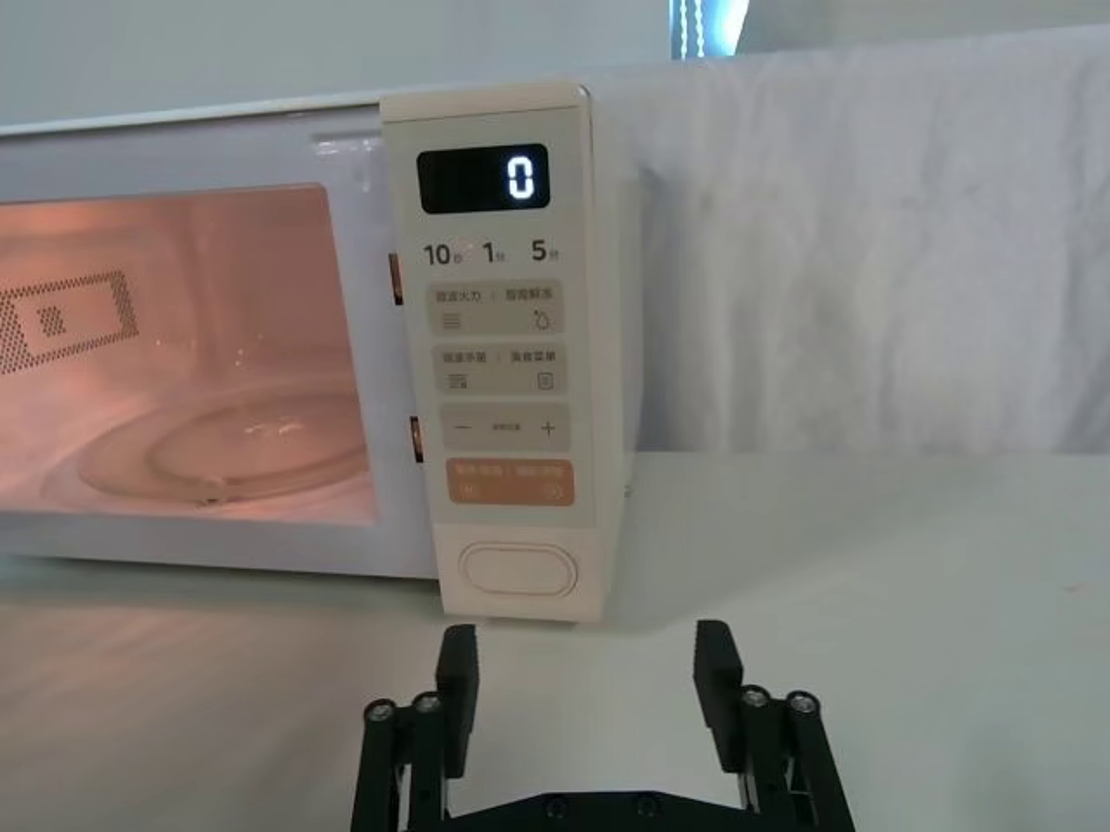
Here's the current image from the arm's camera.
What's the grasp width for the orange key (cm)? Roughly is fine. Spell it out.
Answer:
two centimetres
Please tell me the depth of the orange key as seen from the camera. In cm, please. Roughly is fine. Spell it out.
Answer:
thirty-one centimetres
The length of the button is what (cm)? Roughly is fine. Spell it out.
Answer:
six centimetres
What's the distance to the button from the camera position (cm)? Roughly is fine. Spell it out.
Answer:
thirty-two centimetres
